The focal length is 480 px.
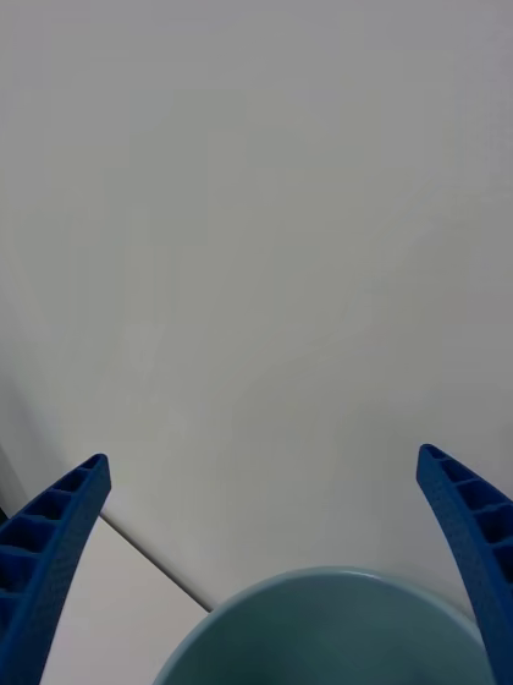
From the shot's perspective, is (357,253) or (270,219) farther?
(270,219)

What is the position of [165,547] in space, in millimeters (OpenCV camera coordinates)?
(-105, 235, 558)

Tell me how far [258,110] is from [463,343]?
13.3 centimetres

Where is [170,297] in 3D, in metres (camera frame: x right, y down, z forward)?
(-0.059, -0.031, 0.329)

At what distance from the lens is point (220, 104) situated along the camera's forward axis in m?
0.225

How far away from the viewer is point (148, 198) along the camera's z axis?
302mm

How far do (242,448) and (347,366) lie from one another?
135 mm

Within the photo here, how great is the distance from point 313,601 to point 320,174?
221mm

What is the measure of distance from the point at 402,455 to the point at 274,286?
0.105m

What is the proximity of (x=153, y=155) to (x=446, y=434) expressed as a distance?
0.219 meters

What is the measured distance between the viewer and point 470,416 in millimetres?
197

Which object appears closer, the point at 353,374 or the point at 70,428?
the point at 353,374

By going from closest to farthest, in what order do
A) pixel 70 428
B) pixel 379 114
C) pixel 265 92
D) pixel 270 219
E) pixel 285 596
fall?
pixel 379 114
pixel 265 92
pixel 270 219
pixel 285 596
pixel 70 428

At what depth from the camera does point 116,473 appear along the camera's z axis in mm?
582

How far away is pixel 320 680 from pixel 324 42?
330mm

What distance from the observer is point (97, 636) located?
513 mm

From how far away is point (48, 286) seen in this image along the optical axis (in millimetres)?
499

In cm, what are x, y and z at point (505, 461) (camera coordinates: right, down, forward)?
(10.1, 4.8, 19.4)

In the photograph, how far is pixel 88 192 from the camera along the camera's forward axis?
0.354m

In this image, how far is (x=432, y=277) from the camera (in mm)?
184

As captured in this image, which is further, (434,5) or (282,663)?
(282,663)

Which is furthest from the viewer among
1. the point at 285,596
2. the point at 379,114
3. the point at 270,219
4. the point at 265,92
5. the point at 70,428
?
the point at 70,428

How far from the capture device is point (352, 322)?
0.222 metres
